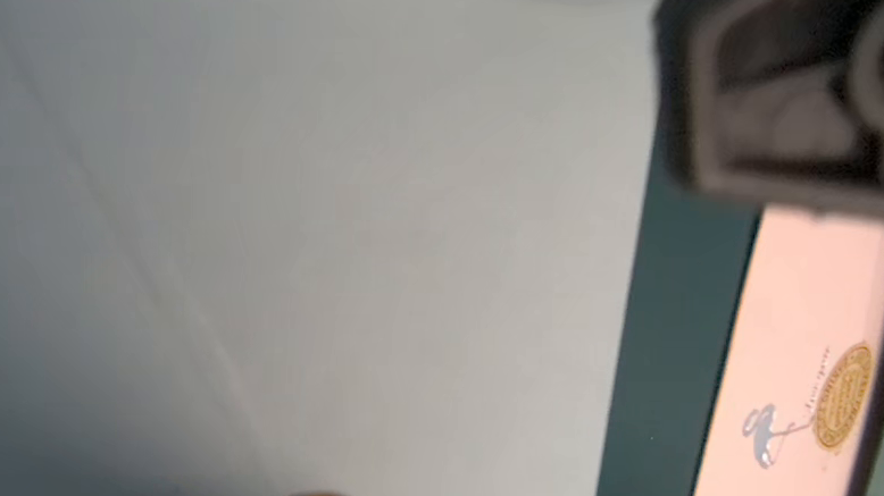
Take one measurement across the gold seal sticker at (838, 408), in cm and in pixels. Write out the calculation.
Real size ≈ 2.3 cm
Opposite edges: (825, 447), (861, 344)
Size in pixels = √((861 − 825)² + (447 − 344)²) = 109 px
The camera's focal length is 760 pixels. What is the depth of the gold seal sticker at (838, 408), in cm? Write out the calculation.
Distance from the camera = focal length × real size ÷ size in pixels = 760 × 2.3 ÷ 109 = 16.0 cm
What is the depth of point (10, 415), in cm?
6.2
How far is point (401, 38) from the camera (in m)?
0.07
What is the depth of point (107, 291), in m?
0.06
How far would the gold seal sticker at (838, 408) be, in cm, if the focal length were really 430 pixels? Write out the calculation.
Distance from the camera = focal length × real size ÷ size in pixels = 430 × 2.3 ÷ 109 = 9.1 cm
